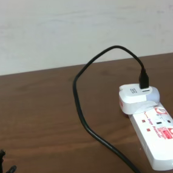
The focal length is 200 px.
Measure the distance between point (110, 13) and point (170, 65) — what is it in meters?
0.225

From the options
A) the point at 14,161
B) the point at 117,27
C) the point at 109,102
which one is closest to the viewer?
the point at 14,161

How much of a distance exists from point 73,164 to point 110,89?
0.737 ft

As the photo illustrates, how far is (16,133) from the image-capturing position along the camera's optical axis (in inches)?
14.58

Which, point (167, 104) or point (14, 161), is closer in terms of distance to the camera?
point (14, 161)

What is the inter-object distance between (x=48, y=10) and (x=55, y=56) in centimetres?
13.0

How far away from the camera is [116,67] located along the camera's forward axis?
575mm

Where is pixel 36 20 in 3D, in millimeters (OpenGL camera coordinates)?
(-137, 181, -558)

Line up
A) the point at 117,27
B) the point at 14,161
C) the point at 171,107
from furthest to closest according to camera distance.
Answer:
the point at 117,27, the point at 171,107, the point at 14,161

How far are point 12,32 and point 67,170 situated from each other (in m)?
0.433

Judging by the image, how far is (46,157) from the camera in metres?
0.310

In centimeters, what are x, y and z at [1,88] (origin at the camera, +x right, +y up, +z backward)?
(-22.8, -0.5, -54.2)

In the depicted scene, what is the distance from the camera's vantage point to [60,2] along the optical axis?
54.0 centimetres

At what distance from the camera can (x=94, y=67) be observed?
0.588 m

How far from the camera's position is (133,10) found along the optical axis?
565mm

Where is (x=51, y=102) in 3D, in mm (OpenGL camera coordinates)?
(-77, -36, -449)

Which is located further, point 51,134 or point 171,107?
point 171,107

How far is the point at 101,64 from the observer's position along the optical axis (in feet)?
1.984

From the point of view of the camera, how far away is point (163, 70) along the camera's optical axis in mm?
526

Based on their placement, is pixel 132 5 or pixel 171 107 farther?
pixel 132 5

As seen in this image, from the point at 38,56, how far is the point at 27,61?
0.040m

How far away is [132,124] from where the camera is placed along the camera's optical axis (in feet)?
1.151

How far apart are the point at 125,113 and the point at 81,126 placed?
0.086m
